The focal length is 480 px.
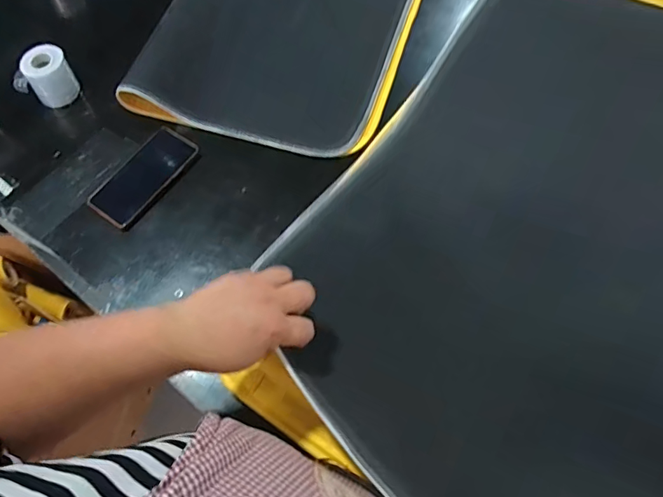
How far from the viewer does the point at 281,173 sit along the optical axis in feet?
2.223

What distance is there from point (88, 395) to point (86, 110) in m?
0.556

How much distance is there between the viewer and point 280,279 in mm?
417

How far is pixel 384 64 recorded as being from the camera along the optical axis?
799mm

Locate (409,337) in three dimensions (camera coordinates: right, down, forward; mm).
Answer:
(84, 103, 565)

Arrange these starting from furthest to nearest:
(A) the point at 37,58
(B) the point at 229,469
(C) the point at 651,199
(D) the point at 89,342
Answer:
(A) the point at 37,58 → (C) the point at 651,199 → (D) the point at 89,342 → (B) the point at 229,469

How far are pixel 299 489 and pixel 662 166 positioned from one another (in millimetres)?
471

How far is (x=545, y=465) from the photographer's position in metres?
0.499

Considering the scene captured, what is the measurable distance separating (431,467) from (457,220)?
0.272 metres

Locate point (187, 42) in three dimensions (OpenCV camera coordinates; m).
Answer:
(-0.235, -0.328, 0.765)

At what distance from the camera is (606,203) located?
546mm

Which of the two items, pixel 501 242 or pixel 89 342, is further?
pixel 501 242

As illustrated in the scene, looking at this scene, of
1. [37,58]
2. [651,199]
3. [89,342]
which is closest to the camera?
[89,342]

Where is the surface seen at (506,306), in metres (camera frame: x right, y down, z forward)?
(0.187, 0.066, 0.561)

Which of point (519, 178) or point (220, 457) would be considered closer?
point (220, 457)

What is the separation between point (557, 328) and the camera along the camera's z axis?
54.1 centimetres

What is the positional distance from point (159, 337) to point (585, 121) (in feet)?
1.573

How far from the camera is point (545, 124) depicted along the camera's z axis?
1.838 feet

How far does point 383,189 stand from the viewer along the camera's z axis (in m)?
0.564

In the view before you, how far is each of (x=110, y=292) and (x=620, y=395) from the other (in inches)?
22.70

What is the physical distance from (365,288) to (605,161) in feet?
0.901

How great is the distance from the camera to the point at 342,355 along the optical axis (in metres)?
0.549

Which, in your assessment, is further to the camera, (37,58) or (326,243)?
(37,58)
